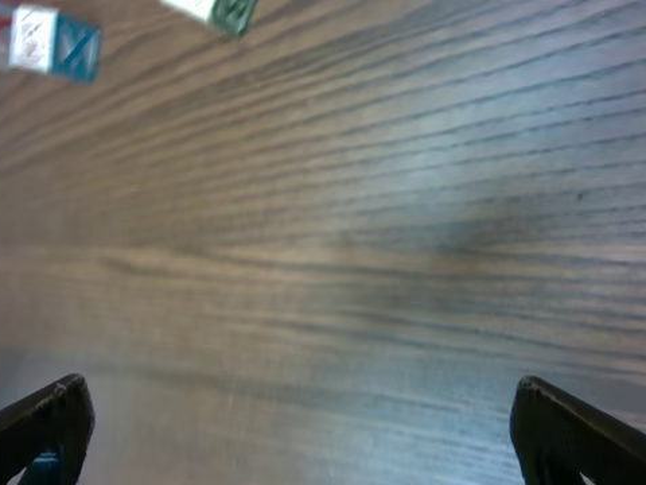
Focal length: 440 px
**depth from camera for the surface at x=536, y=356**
It's roughly 18.5 cm from the lens.

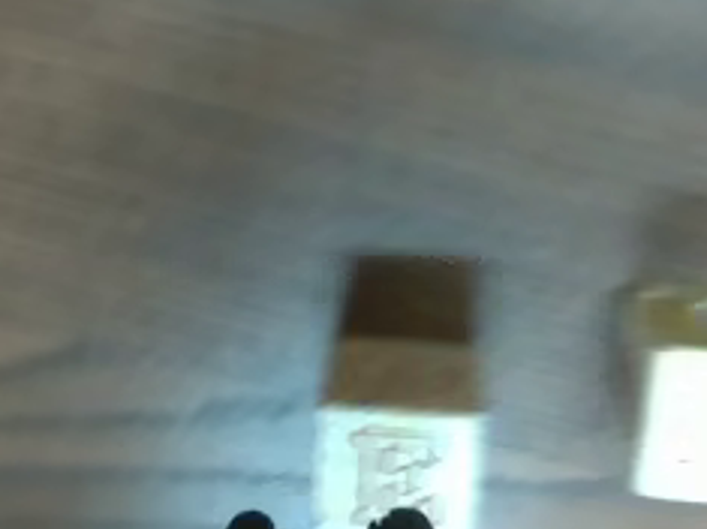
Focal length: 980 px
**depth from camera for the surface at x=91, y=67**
It's roughly 19.0 cm from the lens.

